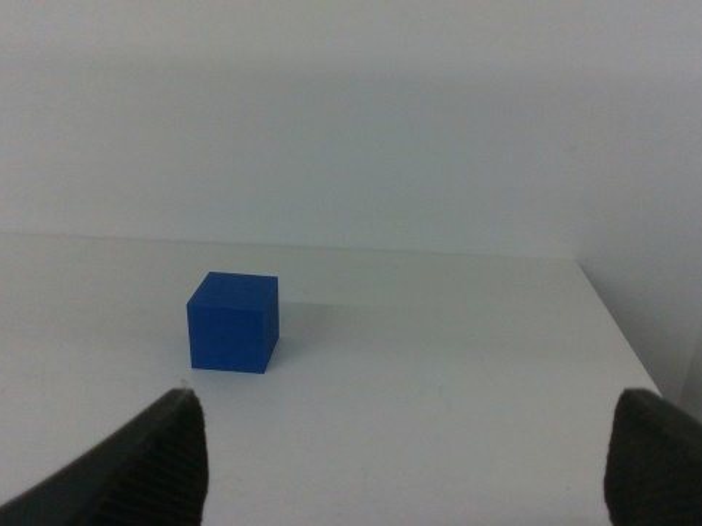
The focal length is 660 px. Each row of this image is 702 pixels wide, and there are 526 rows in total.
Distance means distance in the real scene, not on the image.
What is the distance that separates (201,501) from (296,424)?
0.296m

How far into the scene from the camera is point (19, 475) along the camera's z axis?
1.172ft

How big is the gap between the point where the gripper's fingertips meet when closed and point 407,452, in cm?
27.9

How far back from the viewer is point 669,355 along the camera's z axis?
695mm

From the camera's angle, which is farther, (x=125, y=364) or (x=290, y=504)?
(x=125, y=364)

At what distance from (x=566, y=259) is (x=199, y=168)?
366 mm

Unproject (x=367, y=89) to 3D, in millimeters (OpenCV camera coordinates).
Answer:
(15, -154, 587)

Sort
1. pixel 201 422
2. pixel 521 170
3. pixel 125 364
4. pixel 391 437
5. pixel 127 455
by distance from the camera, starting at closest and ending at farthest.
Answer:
pixel 127 455, pixel 201 422, pixel 391 437, pixel 125 364, pixel 521 170

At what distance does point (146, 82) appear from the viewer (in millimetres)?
589

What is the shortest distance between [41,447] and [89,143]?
1.069 feet

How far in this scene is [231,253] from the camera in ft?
2.083

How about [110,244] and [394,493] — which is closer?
[394,493]

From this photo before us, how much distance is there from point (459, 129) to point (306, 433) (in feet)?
1.072

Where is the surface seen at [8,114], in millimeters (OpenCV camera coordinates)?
(-309, -134, 605)

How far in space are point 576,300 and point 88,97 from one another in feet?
1.537

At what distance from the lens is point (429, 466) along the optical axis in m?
0.376

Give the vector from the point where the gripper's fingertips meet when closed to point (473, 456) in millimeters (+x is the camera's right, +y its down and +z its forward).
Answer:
(62, 81, 267)

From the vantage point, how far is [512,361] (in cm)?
48.2

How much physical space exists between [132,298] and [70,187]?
157 millimetres

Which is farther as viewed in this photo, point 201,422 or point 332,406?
point 332,406

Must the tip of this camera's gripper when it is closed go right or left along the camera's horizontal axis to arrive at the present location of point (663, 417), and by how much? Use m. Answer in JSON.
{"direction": "right", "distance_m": 0.038}

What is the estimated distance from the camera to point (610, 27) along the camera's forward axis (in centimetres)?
56.0

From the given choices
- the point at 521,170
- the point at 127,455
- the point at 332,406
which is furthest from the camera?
the point at 521,170

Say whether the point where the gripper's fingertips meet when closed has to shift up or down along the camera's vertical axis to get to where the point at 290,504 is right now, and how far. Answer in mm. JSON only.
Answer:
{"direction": "down", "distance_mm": 94}

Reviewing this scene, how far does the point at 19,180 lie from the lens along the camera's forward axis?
632 millimetres

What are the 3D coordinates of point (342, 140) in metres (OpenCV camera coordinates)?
(-0.007, -0.112, 0.607)

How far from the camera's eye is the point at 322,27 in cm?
56.5
